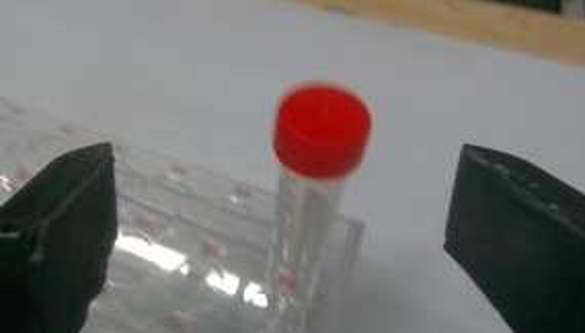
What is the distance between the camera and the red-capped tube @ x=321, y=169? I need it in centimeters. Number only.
10
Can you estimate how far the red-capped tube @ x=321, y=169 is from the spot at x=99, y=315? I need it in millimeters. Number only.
77
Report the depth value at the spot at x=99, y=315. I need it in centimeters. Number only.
12
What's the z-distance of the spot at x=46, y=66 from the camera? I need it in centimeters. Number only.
28
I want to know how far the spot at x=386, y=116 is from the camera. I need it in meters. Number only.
0.28
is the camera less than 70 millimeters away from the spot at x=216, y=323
no
